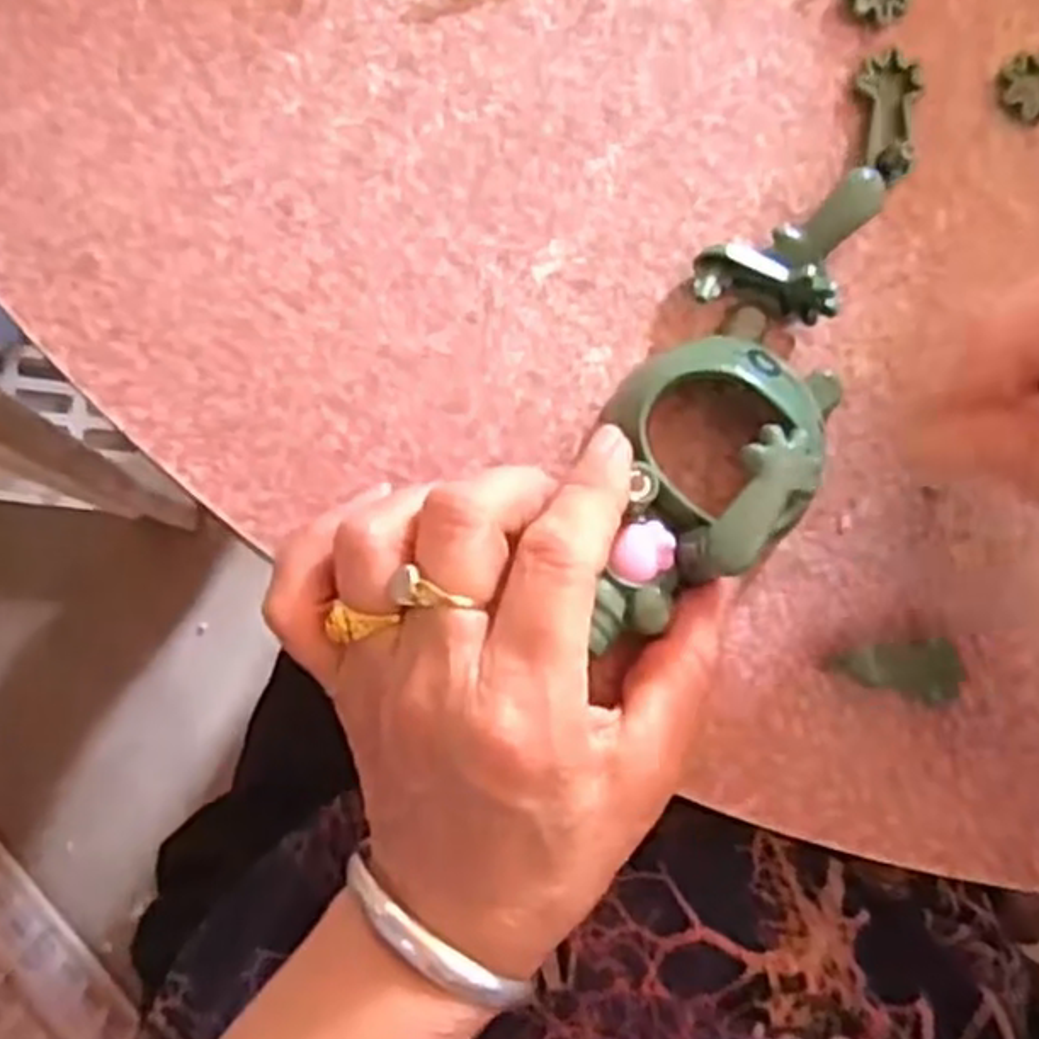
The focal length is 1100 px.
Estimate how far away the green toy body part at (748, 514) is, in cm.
28.2
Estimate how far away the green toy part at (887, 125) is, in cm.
31.4
